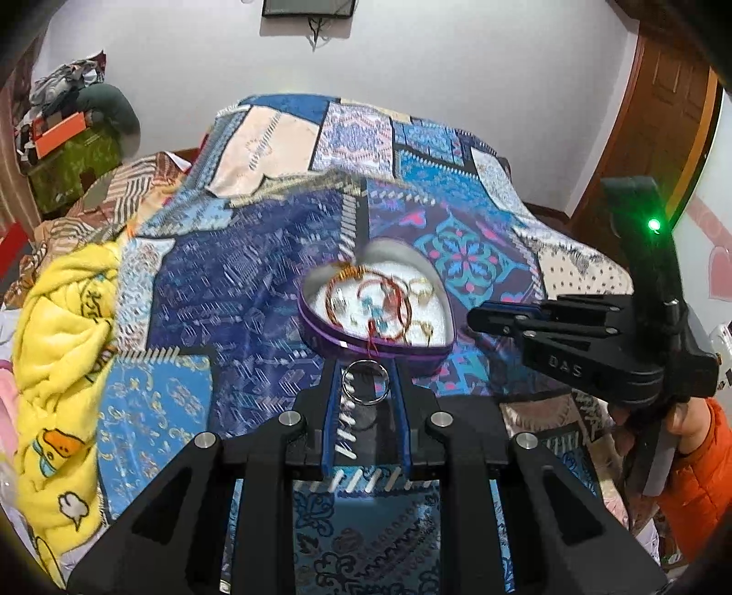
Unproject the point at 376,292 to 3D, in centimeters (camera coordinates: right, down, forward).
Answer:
(0.6, -0.2, 18.4)

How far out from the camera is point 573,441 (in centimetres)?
14.7

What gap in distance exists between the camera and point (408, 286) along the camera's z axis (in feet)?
0.625

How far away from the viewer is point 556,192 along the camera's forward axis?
1.663 meters

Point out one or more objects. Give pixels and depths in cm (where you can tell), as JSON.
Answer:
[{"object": "heart-shaped tin", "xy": [320, 339], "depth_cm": 15.8}, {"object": "green indicator light", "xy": [653, 224]}, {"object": "silver ring", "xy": [366, 381]}, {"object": "bedspread", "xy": [256, 283], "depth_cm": 19.6}]

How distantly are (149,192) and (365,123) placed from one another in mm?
635

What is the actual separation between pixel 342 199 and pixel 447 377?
199mm

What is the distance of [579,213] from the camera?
64.43 inches

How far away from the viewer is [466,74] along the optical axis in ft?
3.408

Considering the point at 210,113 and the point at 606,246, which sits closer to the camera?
the point at 210,113

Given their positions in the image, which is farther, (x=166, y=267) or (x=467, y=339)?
(x=166, y=267)

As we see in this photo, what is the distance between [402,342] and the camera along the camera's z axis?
162mm

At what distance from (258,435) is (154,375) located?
7.25 inches

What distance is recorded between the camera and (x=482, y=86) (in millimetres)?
1089

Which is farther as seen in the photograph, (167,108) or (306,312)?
(167,108)

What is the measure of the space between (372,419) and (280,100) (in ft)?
2.244

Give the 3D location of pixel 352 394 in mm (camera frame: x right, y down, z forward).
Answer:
(-8, 57, 154)

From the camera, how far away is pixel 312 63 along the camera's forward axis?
0.946 m
